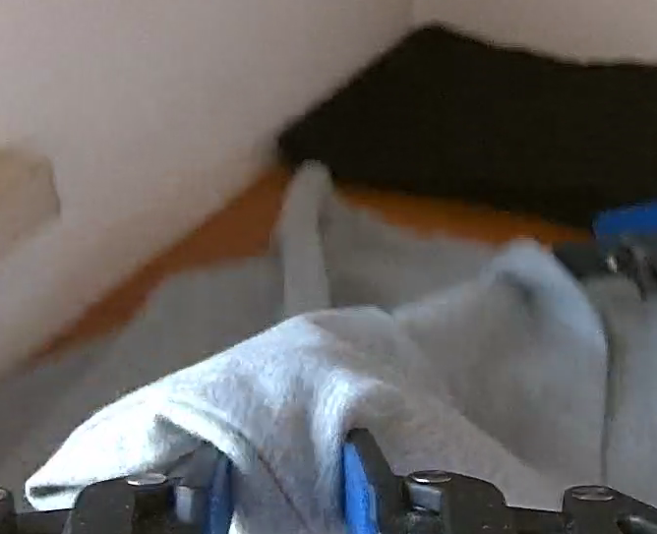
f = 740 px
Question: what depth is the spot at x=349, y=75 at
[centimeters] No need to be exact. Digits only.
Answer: 66

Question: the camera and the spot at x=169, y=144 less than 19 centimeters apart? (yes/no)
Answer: No

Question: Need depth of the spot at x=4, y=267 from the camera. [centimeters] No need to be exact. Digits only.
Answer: 36

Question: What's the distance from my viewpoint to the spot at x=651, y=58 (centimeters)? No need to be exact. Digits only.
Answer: 70

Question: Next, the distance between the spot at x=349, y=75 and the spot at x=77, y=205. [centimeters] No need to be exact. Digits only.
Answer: 34

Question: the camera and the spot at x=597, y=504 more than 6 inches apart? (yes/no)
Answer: No

